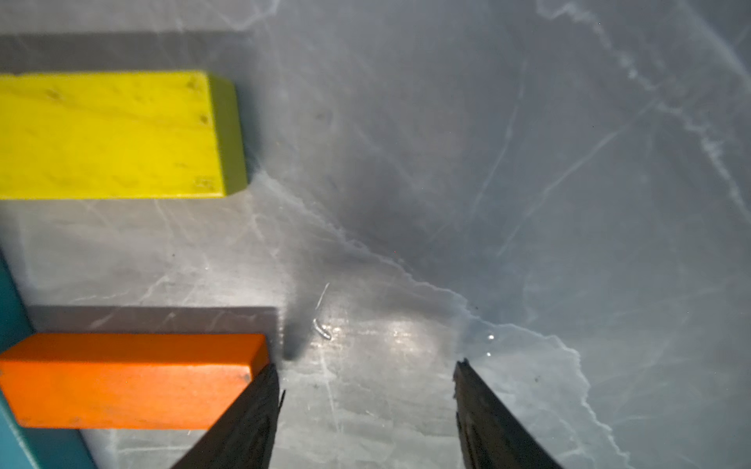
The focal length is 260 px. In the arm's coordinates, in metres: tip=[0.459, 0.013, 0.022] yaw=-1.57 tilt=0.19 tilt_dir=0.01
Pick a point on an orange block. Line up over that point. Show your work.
Orange block: at (165, 382)
Going straight down, the gripper lands at: (369, 359)
Offset right in the picture ≈ -0.070 m
Offset up in the picture ≈ 0.002 m
Picture right, in the arm's axes = (cos(yaw), sin(yaw)) = (cos(-1.57), sin(-1.57)) = (0.001, -1.000)
Picture up, in the arm's axes = (-sin(yaw), cos(yaw)) = (1.000, 0.001)
Move = offset right × picture right + offset up × picture up = -0.070 × (0.001, -1.000) + 0.002 × (1.000, 0.001) = (0.002, 0.070) m
Target = tip + move = (0.459, 0.013) + (0.002, 0.070) = (0.461, 0.083) m
Length of the move = √(0.002² + 0.070²) = 0.070 m
Lined up before the move (within 0.02 m)? 0.070 ≥ 0.02, so no
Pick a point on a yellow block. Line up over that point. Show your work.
Yellow block: at (121, 134)
Going straight down, the gripper lands at: (369, 359)
Offset right in the picture ≈ -0.064 m
Offset up in the picture ≈ 0.078 m
Picture right, in the arm's axes = (cos(yaw), sin(yaw)) = (cos(-1.57), sin(-1.57)) = (0.001, -1.000)
Picture up, in the arm's axes = (-sin(yaw), cos(yaw)) = (1.000, 0.001)
Move = offset right × picture right + offset up × picture up = -0.064 × (0.001, -1.000) + 0.078 × (1.000, 0.001) = (0.078, 0.064) m
Target = tip + move = (0.459, 0.013) + (0.078, 0.064) = (0.537, 0.077) m
Length of the move = √(0.078² + 0.064²) = 0.101 m
Lined up before the move (within 0.02 m)? 0.101 ≥ 0.02, so no
